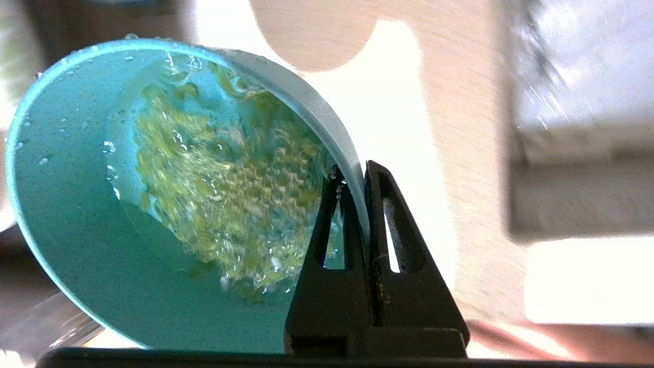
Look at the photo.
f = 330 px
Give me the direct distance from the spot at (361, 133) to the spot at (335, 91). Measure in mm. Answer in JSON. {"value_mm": 50}
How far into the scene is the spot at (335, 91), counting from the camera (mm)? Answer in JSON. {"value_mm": 335}
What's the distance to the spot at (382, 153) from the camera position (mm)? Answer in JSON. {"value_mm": 346}
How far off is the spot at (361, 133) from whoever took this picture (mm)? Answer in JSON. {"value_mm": 344}
